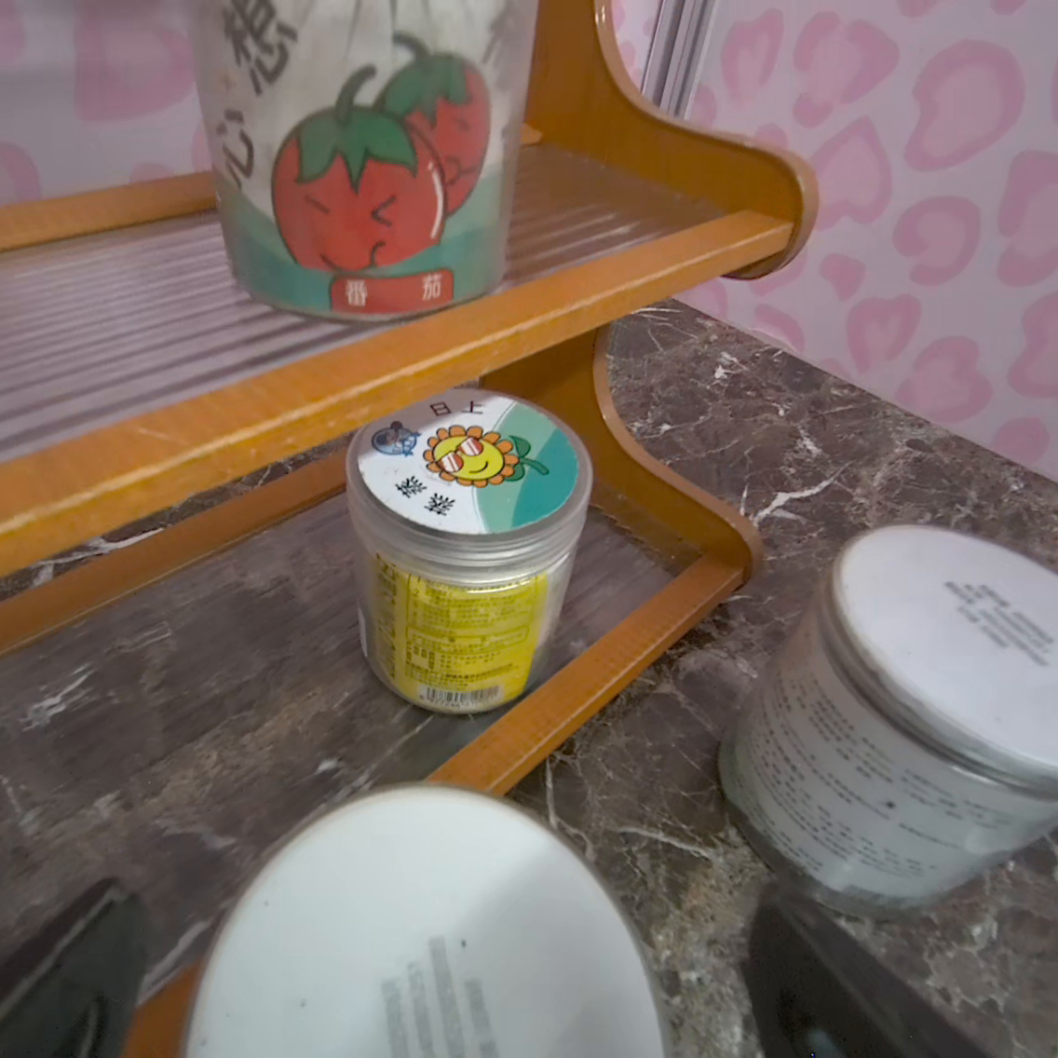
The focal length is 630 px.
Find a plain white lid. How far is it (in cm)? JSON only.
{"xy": [420, 863], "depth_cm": 12.6}
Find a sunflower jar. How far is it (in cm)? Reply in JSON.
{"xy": [470, 475], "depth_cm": 20.4}
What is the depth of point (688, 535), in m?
0.31
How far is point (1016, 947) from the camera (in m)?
0.21
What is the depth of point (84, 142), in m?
0.33
